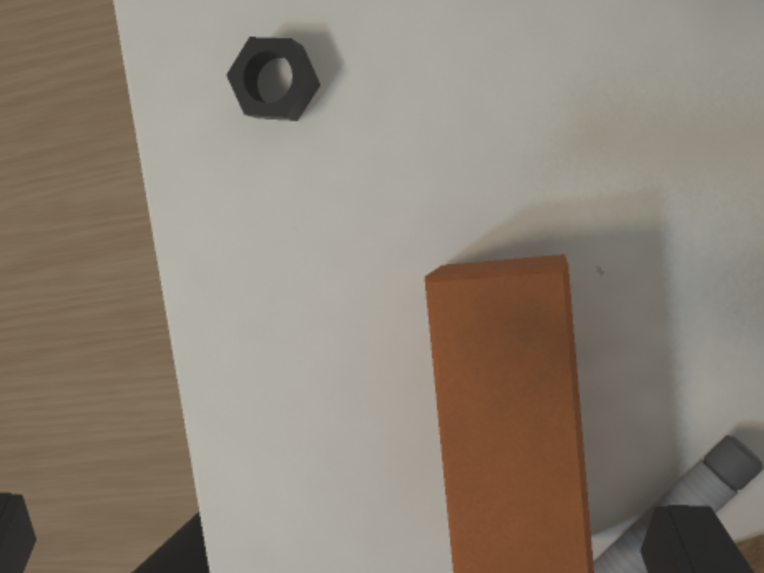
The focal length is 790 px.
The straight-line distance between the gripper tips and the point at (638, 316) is 11.4 cm.
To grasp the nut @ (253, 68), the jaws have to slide left.
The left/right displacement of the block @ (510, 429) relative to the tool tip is 3.6 cm to the right.
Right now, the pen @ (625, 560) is 11.1 cm from the gripper tips.
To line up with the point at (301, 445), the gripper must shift left.
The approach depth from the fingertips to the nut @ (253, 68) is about 12.9 cm.
